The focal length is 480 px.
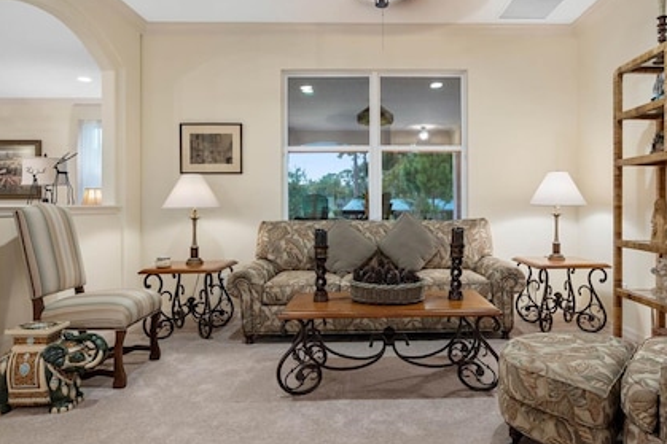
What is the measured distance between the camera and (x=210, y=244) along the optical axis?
4.85m

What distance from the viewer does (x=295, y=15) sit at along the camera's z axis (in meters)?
4.48

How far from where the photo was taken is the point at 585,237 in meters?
4.40

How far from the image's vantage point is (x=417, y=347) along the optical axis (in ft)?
11.9

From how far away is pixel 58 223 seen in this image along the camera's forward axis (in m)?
3.28

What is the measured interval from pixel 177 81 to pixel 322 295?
302cm

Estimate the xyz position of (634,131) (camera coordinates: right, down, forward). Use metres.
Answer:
(2.35, -0.71, 3.53)

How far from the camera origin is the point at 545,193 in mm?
4029

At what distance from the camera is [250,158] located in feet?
15.9

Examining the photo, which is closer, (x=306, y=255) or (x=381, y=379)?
(x=381, y=379)

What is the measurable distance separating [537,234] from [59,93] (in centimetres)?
686

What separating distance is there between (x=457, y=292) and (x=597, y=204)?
2.20 metres

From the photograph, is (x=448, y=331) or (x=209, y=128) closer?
(x=448, y=331)

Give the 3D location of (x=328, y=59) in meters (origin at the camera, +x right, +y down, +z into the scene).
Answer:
(-0.03, -1.60, 4.75)

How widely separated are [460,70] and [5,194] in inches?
263

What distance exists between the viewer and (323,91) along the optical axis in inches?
194

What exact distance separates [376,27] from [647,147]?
267cm

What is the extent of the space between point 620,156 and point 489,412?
205cm

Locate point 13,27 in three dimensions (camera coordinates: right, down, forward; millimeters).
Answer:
(-3110, -1903, 5032)

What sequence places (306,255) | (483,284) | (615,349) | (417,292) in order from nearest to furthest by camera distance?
(615,349) → (417,292) → (483,284) → (306,255)

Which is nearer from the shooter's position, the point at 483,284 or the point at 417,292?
the point at 417,292

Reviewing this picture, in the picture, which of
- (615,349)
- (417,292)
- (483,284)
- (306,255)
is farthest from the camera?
(306,255)

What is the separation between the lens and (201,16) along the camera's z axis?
15.3 ft
